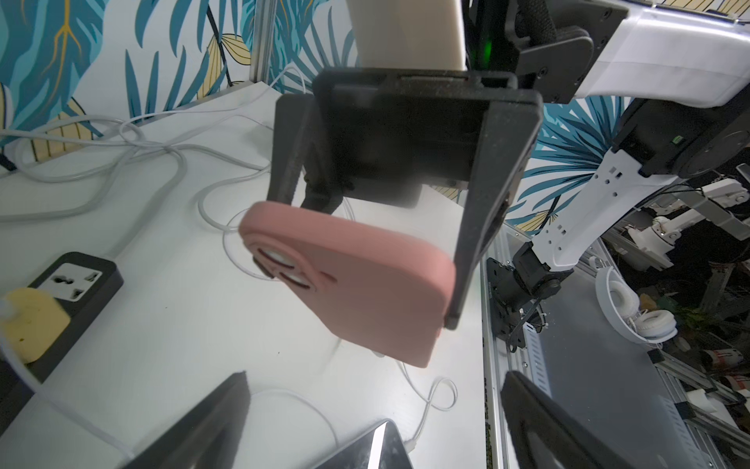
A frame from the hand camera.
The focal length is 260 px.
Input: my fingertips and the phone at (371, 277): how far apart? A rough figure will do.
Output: 4 cm in a straight line.
